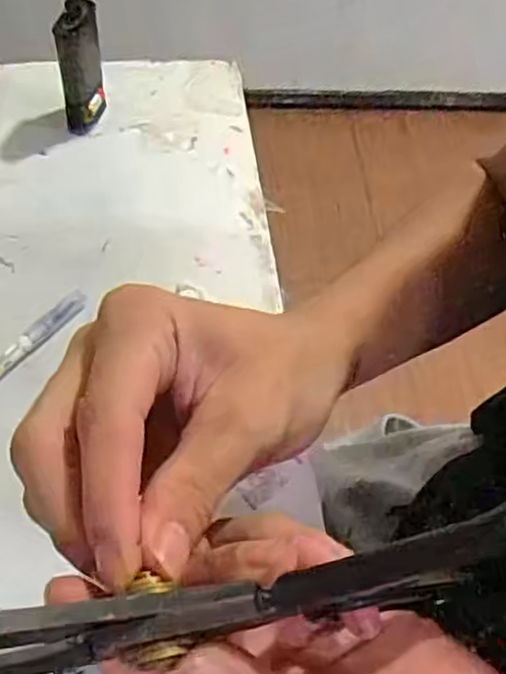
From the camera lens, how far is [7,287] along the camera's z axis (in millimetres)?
475

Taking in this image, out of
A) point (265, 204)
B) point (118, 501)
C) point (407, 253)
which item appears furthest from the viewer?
point (265, 204)

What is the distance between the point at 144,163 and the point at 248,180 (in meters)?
0.080

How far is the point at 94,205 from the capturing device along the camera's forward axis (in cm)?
52.0

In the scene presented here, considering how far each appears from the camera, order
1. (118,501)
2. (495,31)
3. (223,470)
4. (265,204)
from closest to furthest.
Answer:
(118,501) < (223,470) < (495,31) < (265,204)

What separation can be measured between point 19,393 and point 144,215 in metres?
0.163

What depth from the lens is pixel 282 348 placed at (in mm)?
227

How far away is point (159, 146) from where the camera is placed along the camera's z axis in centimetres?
56.0

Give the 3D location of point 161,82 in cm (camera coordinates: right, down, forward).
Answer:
(-7.5, -20.6, 59.5)

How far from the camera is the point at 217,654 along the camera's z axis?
0.517ft

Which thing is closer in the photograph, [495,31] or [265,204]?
[495,31]

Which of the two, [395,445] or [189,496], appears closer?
[189,496]

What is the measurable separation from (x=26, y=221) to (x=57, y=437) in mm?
347

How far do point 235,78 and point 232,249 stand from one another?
18.1 cm

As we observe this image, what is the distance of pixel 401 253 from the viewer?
0.330 m

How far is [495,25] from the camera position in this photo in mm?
464

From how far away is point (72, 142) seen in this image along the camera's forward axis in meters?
0.556

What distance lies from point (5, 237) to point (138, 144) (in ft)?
0.433

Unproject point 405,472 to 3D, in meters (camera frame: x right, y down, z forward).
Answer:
(0.100, 0.090, 0.477)

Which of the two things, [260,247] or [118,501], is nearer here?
[118,501]

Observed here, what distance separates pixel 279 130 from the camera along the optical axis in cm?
57.6

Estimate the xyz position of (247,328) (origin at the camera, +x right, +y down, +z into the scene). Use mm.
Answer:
(-2, -3, 228)
